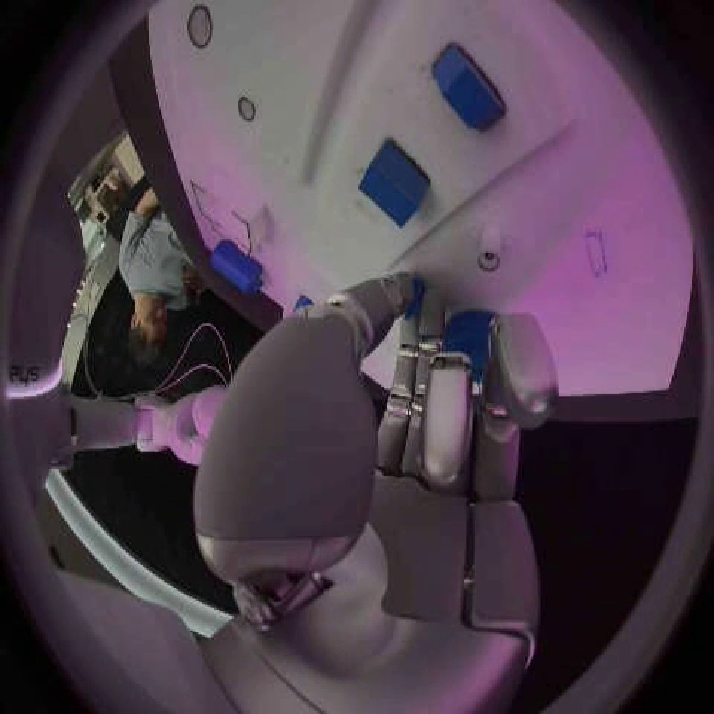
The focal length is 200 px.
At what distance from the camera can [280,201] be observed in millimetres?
119

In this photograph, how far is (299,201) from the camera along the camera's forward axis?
0.371ft

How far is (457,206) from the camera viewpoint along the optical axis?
0.068m

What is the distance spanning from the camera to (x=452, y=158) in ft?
0.177

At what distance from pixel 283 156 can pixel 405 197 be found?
76 mm

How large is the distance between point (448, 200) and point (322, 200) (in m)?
0.072

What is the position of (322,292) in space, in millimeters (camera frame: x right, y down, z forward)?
(-38, -52, 196)

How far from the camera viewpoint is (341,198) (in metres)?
0.096

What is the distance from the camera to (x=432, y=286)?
0.393ft

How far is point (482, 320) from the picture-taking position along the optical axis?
10.8cm

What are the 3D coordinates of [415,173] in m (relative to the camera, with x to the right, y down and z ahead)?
(0.021, -0.055, 0.063)

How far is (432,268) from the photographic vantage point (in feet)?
0.361

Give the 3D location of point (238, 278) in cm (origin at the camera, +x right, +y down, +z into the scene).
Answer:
(-14.3, -7.5, 20.9)

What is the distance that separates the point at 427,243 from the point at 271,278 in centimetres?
20.6

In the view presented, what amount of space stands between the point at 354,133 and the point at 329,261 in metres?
0.091

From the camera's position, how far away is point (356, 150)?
6.9 cm

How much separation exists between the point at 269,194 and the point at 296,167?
0.039 meters

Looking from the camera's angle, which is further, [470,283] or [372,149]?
[470,283]

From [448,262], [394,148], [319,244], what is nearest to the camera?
[394,148]

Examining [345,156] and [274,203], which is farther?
[274,203]

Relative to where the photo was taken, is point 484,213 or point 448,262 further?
point 448,262

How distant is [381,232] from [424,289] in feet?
0.132

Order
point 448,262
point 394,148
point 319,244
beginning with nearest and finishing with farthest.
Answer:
point 394,148, point 448,262, point 319,244
